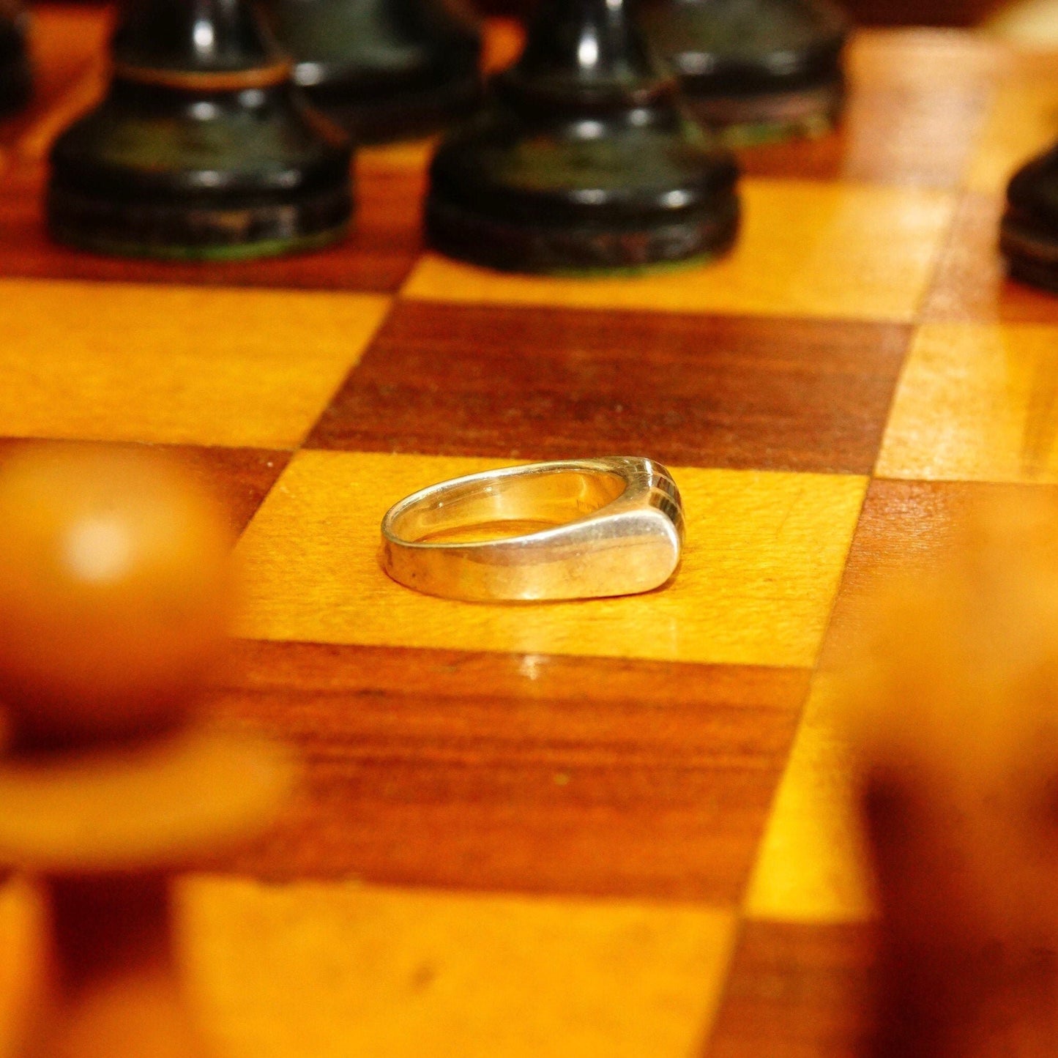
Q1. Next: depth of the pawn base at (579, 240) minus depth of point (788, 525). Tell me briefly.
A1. It's 5.8 cm farther away.

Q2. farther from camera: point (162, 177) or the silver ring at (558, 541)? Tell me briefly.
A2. Point (162, 177) is farther.

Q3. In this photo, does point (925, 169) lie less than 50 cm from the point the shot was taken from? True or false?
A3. true

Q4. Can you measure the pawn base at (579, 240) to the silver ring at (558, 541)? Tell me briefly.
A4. About 8.1 cm apart.

